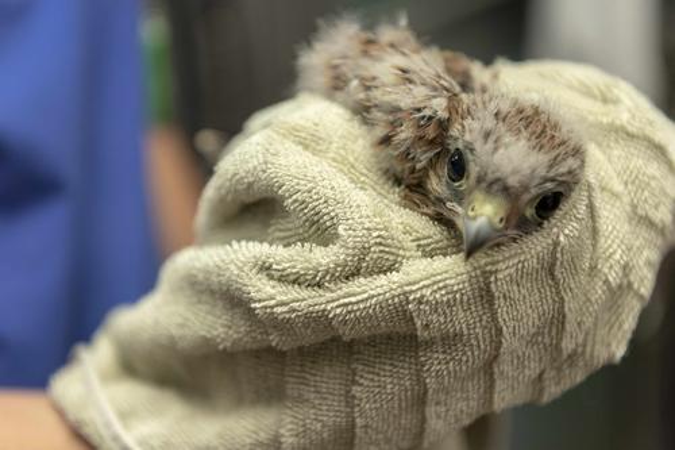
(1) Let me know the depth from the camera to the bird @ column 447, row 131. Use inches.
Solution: ~15.7 inches
